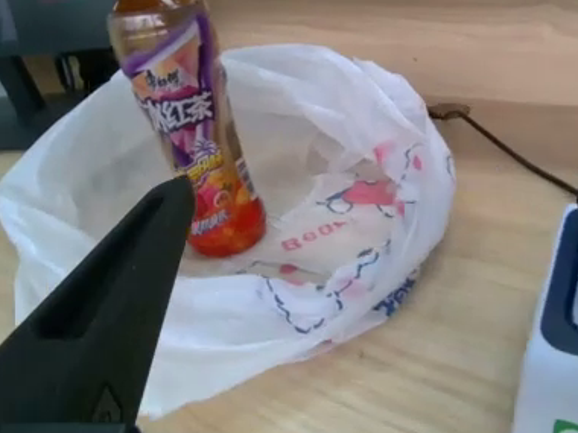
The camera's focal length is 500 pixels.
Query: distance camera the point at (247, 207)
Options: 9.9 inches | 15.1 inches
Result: 15.1 inches
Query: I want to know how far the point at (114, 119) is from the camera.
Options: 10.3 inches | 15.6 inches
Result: 15.6 inches
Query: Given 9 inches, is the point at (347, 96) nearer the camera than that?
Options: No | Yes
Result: No
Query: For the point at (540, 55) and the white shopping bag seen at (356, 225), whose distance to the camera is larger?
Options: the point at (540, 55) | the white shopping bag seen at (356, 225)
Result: the point at (540, 55)
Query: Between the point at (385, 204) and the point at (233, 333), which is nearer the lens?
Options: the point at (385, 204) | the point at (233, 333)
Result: the point at (233, 333)
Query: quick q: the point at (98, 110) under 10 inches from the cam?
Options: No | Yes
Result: No
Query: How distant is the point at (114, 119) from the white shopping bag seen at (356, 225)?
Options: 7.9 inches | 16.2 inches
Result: 7.9 inches
